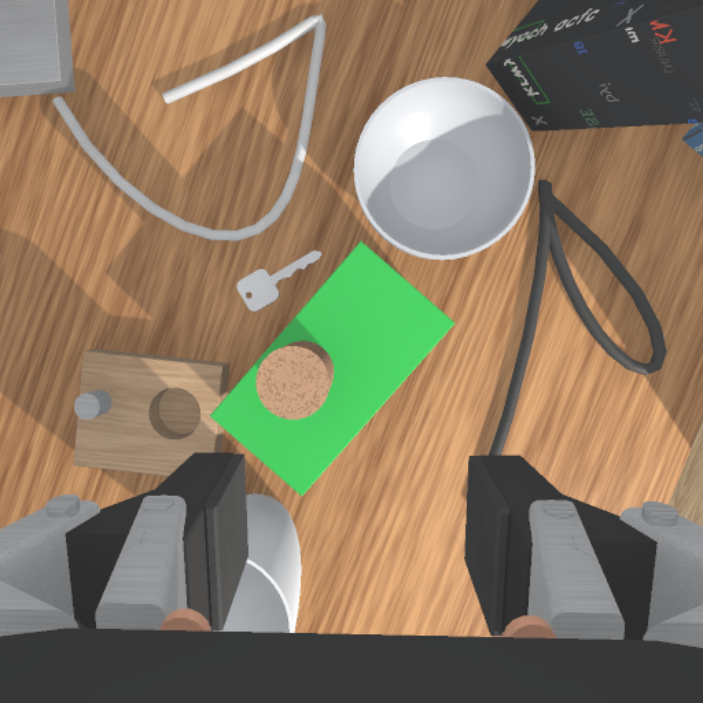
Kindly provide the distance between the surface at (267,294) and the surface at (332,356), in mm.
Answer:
Around 70 millimeters
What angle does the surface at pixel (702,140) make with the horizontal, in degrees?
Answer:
Around 90°
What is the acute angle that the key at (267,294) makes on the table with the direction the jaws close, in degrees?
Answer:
Around 30°
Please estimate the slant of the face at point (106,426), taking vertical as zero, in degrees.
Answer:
Around 90°
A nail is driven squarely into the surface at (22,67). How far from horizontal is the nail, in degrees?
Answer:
Around 90°
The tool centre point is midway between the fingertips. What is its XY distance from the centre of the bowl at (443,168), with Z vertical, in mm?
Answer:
Around 123 millimeters
